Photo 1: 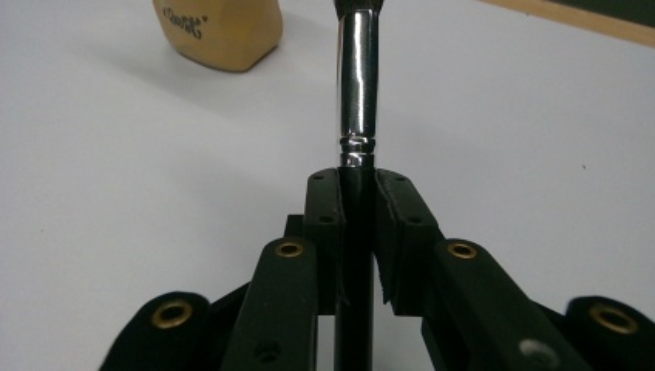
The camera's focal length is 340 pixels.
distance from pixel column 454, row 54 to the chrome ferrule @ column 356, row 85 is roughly 0.206 m
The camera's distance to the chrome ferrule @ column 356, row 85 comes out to 0.085 m.
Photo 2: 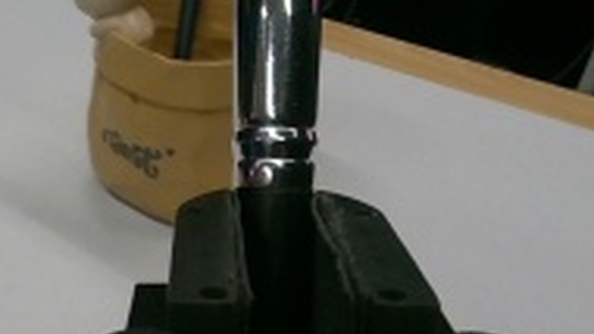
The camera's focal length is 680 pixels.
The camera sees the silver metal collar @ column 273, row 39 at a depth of 0.086 m.
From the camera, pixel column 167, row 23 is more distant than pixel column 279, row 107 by 0.209 m.
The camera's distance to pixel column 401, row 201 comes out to 0.315 m.
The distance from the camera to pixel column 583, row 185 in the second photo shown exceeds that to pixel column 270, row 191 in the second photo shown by 0.256 m.
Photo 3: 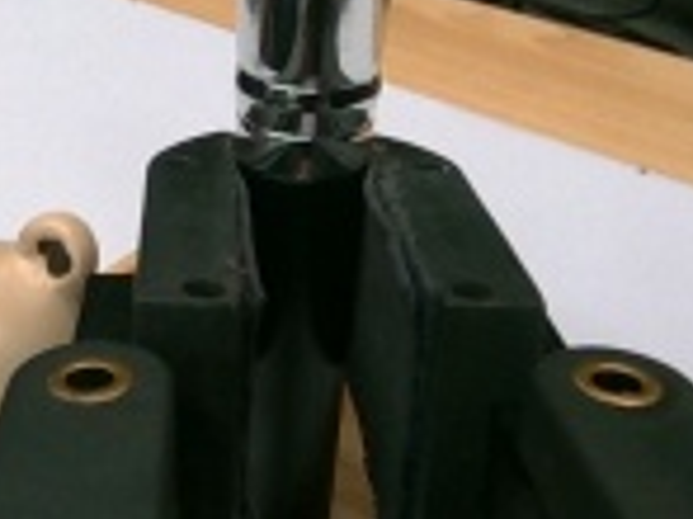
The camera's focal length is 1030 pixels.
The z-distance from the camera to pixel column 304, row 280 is 0.091 m.
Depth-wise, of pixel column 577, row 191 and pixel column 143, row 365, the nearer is pixel column 143, row 365.
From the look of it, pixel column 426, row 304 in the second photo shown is 0.074 m from the camera.
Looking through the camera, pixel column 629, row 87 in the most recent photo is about 0.368 m away.
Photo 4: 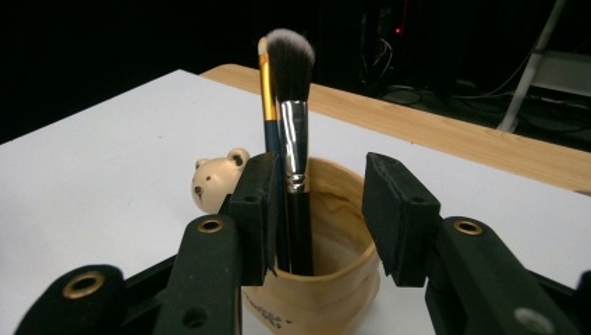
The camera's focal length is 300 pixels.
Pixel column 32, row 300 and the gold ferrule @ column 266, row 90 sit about 0.208 m from each other.
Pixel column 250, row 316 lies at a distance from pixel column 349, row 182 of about 0.098 m.
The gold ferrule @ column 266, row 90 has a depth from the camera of 0.150 m.
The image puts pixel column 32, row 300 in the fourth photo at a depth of 0.198 m.
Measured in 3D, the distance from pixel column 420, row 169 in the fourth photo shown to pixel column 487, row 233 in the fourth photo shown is 0.210 m.
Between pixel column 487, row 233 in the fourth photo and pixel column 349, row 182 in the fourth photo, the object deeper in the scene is pixel column 349, row 182 in the fourth photo.
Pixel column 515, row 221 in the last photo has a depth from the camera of 0.210 m.
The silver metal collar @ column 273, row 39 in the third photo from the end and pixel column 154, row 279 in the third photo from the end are 0.184 m apart.
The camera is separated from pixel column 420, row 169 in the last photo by 0.263 m.
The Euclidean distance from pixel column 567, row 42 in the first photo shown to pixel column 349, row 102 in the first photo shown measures 0.285 m.
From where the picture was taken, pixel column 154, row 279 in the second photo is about 0.254 m away.
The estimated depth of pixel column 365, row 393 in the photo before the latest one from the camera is 0.090 m.
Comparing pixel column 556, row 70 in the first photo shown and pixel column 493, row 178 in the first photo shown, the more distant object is pixel column 556, row 70 in the first photo shown.
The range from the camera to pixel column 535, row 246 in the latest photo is 0.194 m.
